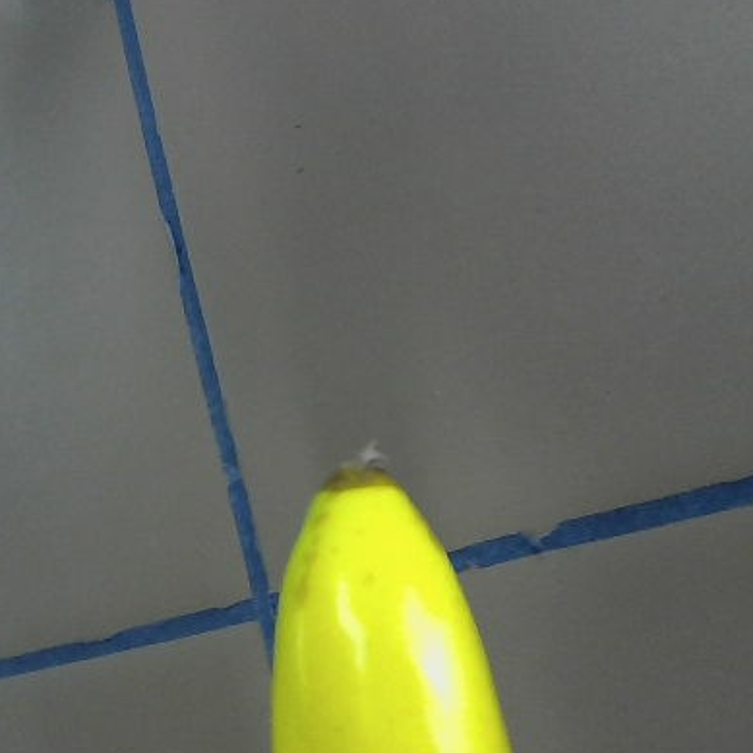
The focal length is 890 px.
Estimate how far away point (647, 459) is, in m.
0.33
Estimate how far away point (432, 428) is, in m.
0.37
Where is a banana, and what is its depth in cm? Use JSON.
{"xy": [390, 738], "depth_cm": 12.9}
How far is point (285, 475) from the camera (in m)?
0.40
